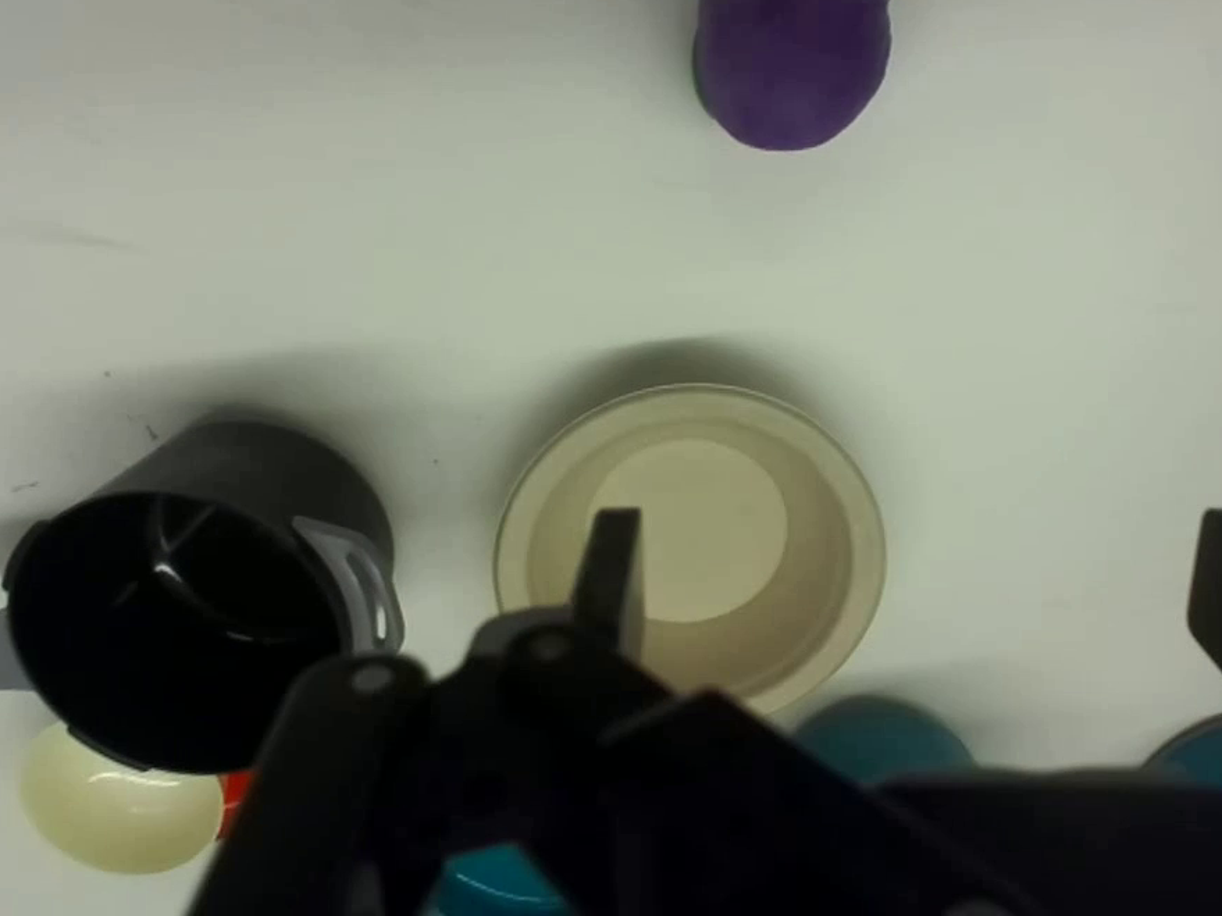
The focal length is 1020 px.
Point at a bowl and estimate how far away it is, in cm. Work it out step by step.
Pixel: (741, 483)
Edge pixels: (536, 456), (873, 613)
Size in the image = √((873 - 536)² + (613 - 456)²) = 372 px
True size ≈ 16.0 cm
Distance = focal length × true size / size in the image = 1020 × 16.0 / 372 = 43.9 cm
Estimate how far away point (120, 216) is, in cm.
37.8
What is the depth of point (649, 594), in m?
0.453
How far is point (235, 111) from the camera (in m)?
0.370
